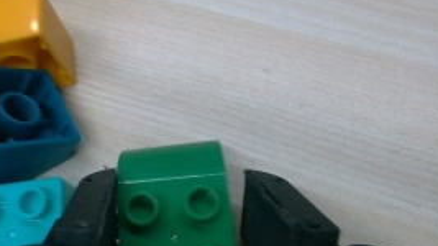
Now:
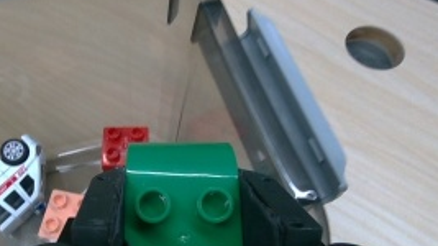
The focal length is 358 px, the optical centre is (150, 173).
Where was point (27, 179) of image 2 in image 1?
out of view
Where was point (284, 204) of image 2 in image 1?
on the gripper
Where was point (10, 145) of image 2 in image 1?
out of view
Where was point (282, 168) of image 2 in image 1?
moved
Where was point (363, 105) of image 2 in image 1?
out of view
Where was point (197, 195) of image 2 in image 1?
moved
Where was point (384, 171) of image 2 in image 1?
out of view
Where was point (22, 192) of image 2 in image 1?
out of view
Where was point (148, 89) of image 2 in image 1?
out of view
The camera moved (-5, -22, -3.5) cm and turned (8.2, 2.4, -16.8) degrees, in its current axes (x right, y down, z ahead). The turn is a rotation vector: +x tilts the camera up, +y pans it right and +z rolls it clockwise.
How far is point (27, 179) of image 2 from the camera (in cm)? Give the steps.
Same point in image 1: out of view, so can't triangulate
Depth by eye ≈ 22.0 cm
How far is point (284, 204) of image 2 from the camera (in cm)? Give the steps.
Same point in image 1: it moves with the camera, so can't triangulate
Depth by eye ≈ 8.1 cm
